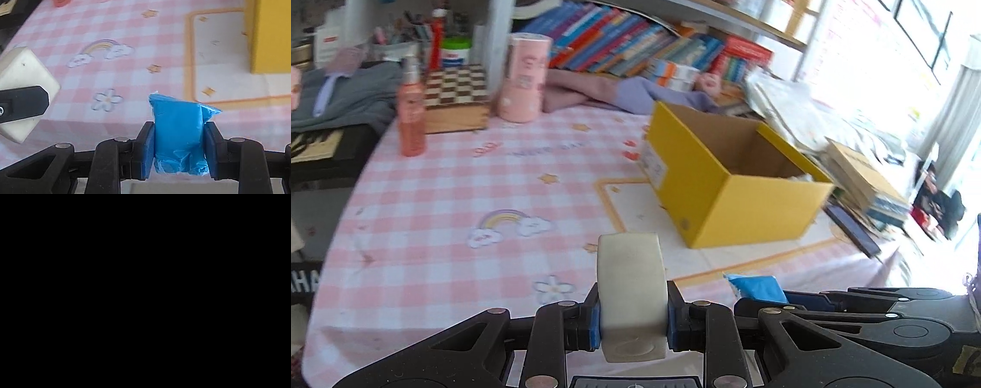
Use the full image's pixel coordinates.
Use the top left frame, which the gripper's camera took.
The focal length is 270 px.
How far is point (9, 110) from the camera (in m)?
0.118
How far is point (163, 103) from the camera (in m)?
0.142
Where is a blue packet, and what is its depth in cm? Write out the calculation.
Location: (178, 134)
Opposite edges: (172, 173), (185, 100)
Size in the image = √((185 − 172)² + (173 − 100)²) = 74 px
Physical size ≈ 3.8 cm
Distance from the camera = focal length × physical size ÷ size in the image = 270 × 3.8 ÷ 74 = 13.9 cm
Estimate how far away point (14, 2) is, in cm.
58.5
